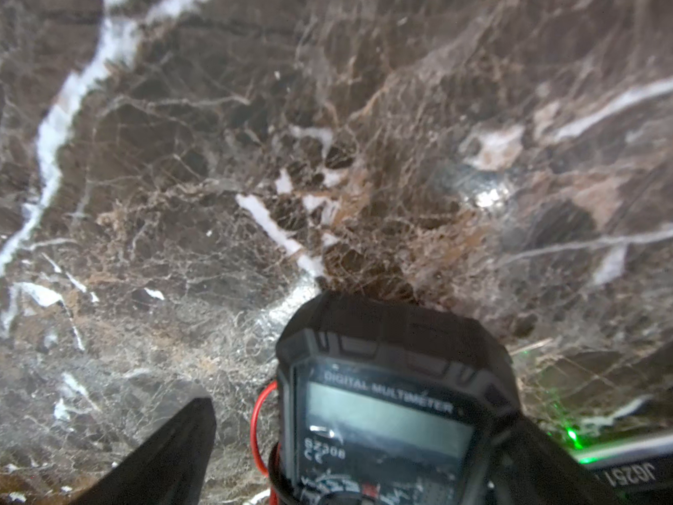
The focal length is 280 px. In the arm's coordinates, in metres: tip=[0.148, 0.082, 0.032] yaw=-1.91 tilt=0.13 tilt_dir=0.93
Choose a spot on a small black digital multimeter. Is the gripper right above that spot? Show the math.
Small black digital multimeter: pixel (385, 419)
Spot straight below the gripper: (347, 414)
Gap right in the picture ≈ 0.012 m
Gap up in the picture ≈ 0.015 m
Picture right, in the arm's axes = (cos(yaw), sin(yaw)) = (cos(-1.91), sin(-1.91)) = (-0.333, -0.943)
Picture up, in the arm's axes = (-sin(yaw), cos(yaw)) = (0.943, -0.333)
Move = gap right × picture right + gap up × picture up = 0.012 × (-0.333, -0.943) + 0.015 × (0.943, -0.333) = (0.010, -0.016) m
Goal = tip + move = (0.148, 0.082) + (0.010, -0.016) = (0.158, 0.066) m
Distance to move = √(0.010² + (-0.016)²) = 0.019 m
Lined up (within 0.02 m)? 0.019 < 0.02, so yes
